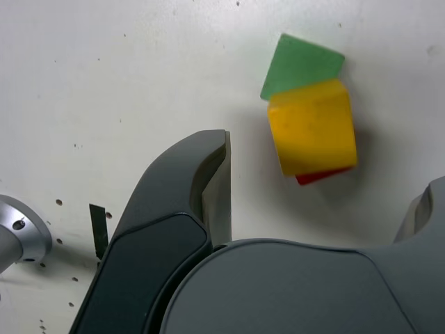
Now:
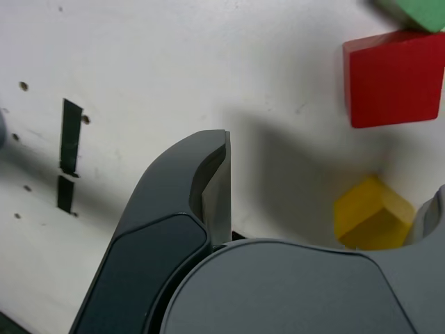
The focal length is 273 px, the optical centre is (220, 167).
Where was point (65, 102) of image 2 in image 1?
[90, 206]
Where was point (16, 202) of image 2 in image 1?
[68, 293]
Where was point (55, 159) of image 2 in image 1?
[92, 250]
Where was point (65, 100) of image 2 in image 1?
[90, 205]
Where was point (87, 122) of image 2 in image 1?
[110, 216]
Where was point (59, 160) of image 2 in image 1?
[95, 250]
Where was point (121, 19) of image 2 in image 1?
[117, 142]
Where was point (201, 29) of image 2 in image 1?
[173, 136]
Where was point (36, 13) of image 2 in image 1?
[59, 152]
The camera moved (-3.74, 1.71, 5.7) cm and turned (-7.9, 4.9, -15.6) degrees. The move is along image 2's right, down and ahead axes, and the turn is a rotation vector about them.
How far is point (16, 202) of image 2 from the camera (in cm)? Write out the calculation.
Match in image 1: (68, 293)
Lens distortion: small
With the camera's turn undone = (68, 293) rotated by (7.9, -4.9, 15.6) degrees = (19, 208)
Disparity in y = 208 - 202 = 6 px, too small to triangulate
Depth by eye ≈ 35.8 cm
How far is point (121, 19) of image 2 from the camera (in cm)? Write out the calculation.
Match in image 1: (117, 142)
Lens distortion: small
With the camera's turn undone = (117, 142) rotated by (7.9, -4.9, 15.6) degrees = (103, 70)
Disparity in y = 70 - 19 = 51 px
Pixels from centre = 70 - 167 = -97 px
Depth = (focal length × move down - pixels from centre × move ahead) / disparity = (273 × 1.71 - (-97) × 5.7) / 51 = (466.83 - (-552.9)) / 51 = 1019.73 / 51 = 20.0 cm
